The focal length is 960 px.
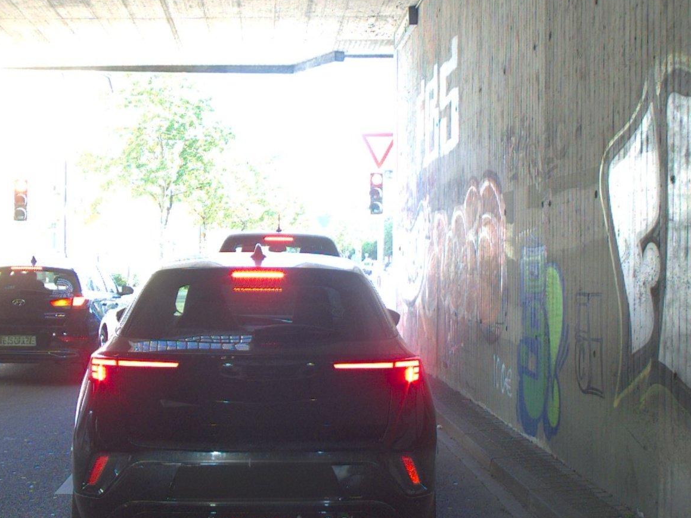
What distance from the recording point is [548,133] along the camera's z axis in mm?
7470

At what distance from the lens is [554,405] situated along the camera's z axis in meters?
7.33

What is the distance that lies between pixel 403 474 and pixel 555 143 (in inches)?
142

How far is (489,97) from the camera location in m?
9.52

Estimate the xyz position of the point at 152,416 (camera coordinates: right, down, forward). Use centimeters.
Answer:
(-90, 70, 446)

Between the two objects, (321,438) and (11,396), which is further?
(11,396)

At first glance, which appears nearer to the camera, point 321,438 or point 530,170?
point 321,438

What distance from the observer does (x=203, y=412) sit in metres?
4.37

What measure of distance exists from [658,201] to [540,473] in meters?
2.14

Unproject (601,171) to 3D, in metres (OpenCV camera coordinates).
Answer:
(1.70, -0.55, 6.45)

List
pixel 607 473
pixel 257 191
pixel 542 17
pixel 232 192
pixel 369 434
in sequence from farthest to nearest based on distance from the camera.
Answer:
1. pixel 257 191
2. pixel 232 192
3. pixel 542 17
4. pixel 607 473
5. pixel 369 434

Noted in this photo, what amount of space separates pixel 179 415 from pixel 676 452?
108 inches

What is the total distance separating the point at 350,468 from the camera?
4.30 m

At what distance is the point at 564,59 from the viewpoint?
23.5ft

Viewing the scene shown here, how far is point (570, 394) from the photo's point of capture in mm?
7056

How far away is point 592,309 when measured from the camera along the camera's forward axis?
6.62 metres

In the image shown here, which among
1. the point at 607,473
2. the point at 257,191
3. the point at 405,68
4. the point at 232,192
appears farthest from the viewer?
the point at 257,191

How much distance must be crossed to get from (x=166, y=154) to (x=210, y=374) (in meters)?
55.1

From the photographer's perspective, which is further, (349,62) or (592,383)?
(349,62)

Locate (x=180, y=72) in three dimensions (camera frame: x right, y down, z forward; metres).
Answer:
(-3.01, -3.24, 17.44)

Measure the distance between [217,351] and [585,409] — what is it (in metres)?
3.34

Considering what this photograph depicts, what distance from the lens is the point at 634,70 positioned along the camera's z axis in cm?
581

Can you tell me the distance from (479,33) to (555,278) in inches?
138
